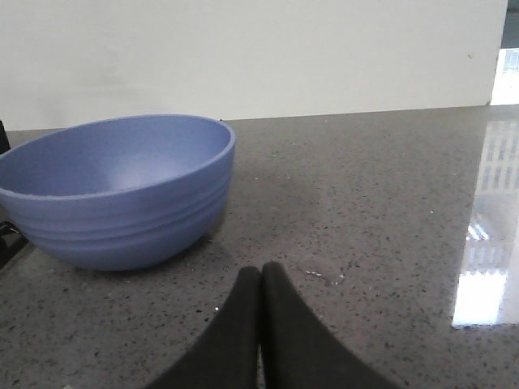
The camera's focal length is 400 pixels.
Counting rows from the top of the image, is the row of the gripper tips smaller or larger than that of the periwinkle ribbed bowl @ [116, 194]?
larger
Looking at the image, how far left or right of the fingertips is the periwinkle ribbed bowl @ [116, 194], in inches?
2.7 inches to the left
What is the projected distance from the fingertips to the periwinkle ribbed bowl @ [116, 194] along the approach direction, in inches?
3.1 inches
